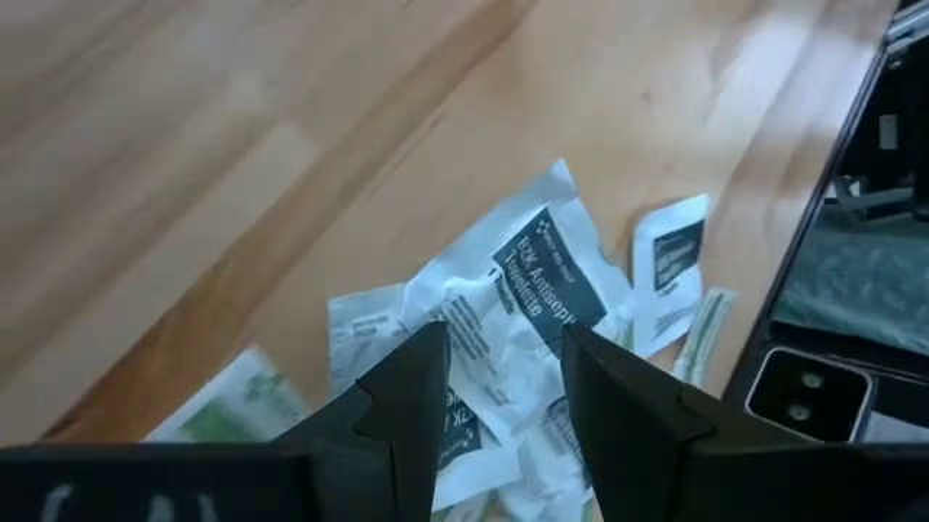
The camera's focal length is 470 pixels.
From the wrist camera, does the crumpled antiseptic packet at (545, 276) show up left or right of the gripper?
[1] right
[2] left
[1]
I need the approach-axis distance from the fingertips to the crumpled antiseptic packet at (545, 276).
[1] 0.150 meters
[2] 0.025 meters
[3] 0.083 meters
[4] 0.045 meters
[2]
